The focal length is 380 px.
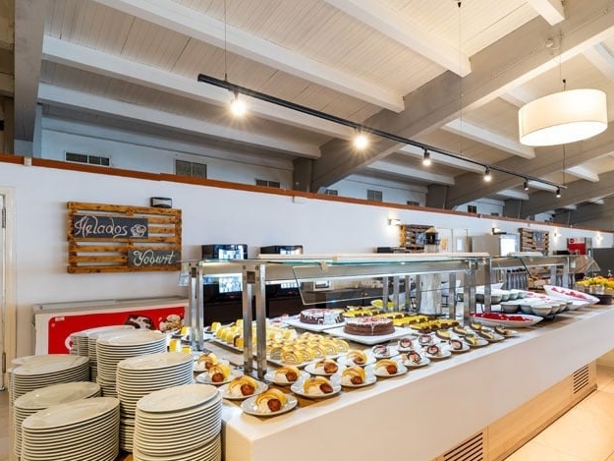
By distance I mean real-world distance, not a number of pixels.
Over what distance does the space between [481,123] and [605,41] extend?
2570mm

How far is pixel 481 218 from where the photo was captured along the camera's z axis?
10.0 metres

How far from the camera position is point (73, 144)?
7099 millimetres

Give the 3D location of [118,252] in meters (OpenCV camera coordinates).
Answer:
(-2.25, 0.29, 4.97)

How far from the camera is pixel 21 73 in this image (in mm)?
4761

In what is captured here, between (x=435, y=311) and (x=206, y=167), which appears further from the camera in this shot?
(x=206, y=167)

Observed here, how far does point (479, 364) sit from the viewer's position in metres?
1.86

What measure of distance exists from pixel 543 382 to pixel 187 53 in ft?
18.0

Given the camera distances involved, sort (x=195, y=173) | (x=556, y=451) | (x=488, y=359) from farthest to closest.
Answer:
(x=195, y=173), (x=556, y=451), (x=488, y=359)

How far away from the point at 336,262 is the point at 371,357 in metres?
0.54

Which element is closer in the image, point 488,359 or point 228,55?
point 488,359

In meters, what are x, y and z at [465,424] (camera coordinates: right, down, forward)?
(0.82, 1.00, 1.79)

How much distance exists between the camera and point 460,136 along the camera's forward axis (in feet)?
26.5

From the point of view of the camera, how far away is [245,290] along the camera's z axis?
1718 millimetres

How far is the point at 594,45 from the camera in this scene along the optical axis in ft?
15.0

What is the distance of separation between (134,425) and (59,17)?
16.3 ft

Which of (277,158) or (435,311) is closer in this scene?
(435,311)

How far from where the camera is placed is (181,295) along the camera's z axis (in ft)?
17.5

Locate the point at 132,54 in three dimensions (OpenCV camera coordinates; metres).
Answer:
(-2.19, -2.24, 5.40)

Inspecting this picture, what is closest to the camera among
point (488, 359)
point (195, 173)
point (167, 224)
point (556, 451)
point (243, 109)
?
point (488, 359)

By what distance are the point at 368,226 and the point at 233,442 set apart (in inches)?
253

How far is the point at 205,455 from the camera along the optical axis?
1198 mm

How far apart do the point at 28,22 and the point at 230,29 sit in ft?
6.15
